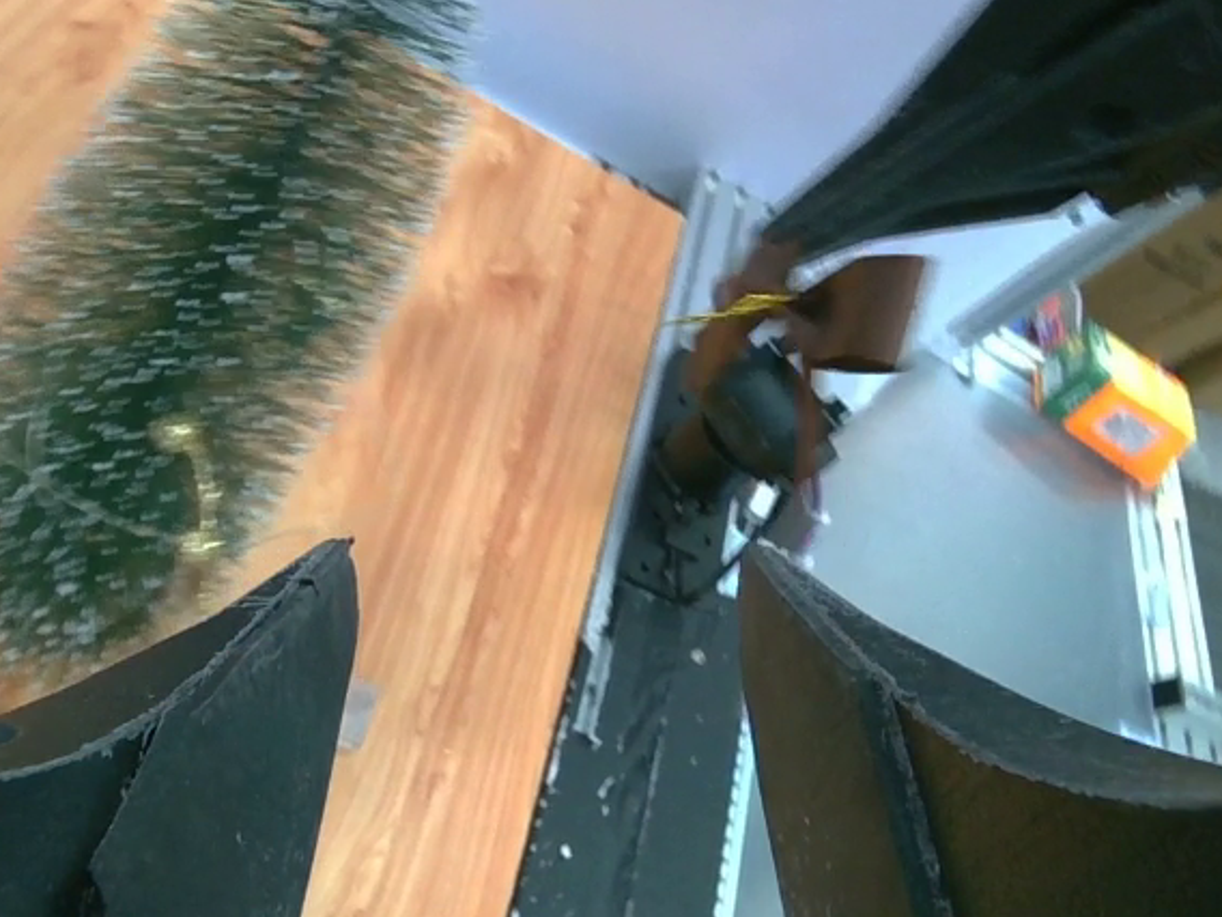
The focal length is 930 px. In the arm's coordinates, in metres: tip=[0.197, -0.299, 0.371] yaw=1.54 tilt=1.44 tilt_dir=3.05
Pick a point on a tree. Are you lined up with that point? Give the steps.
Tree: at (203, 280)
Where the gripper would land if it went straight down: (242, 846)
Offset right in the picture ≈ -0.064 m
Offset up in the picture ≈ 0.101 m
Picture right, in the arm's axes = (cos(yaw), sin(yaw)) = (cos(1.54), sin(1.54)) = (0.031, 1.000)
Picture up, in the arm's axes = (-sin(yaw), cos(yaw)) = (-1.000, 0.031)
Move = offset right × picture right + offset up × picture up = -0.064 × (0.031, 1.000) + 0.101 × (-1.000, 0.031) = (-0.103, -0.061) m
Goal = tip + move = (0.197, -0.299) + (-0.103, -0.061) = (0.094, -0.360) m
Length of the move = √((-0.103)² + (-0.061)²) = 0.120 m
Lined up (within 0.02 m)? 0.120 ≥ 0.02, so no
